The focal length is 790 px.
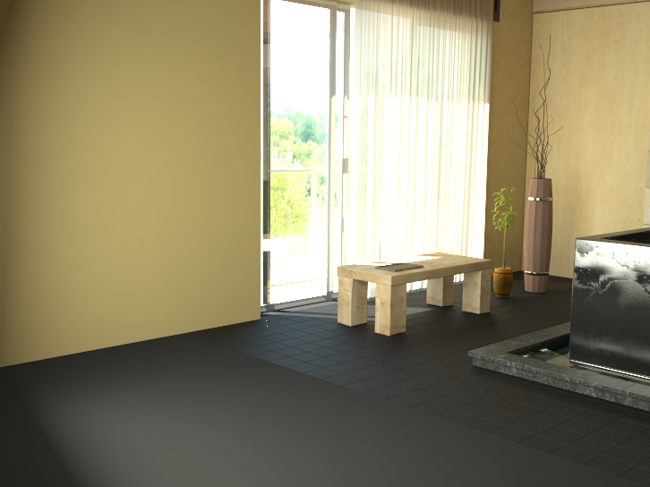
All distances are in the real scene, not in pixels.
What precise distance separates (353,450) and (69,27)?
9.37 feet

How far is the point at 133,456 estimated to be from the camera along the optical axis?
3.24 meters

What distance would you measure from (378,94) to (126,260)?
2.42m

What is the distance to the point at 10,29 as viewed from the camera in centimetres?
431

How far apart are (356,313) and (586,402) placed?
196 centimetres

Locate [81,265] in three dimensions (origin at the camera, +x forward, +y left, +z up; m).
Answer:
(4.72, 1.41, -0.13)

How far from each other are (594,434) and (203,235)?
2837mm

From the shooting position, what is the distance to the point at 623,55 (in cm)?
689

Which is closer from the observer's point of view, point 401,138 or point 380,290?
point 380,290

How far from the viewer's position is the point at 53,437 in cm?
344

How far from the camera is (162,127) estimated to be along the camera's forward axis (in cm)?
498

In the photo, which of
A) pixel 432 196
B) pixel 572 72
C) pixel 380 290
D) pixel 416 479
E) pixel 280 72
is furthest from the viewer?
pixel 572 72

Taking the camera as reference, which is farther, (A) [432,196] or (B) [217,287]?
(A) [432,196]

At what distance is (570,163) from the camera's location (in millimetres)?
7362

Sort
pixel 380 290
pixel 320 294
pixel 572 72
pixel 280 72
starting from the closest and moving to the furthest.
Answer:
pixel 380 290, pixel 280 72, pixel 320 294, pixel 572 72

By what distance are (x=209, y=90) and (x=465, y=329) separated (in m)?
2.32

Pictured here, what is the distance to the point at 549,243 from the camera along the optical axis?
263 inches

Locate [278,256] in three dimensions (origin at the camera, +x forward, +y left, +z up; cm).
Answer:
(594, 34, -10)

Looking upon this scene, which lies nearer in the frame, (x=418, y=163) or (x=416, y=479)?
(x=416, y=479)

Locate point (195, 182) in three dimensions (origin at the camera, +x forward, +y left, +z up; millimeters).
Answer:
(5181, 831, 395)

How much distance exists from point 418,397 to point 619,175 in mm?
3997

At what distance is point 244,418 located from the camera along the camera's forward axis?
367cm

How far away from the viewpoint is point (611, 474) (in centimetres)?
304
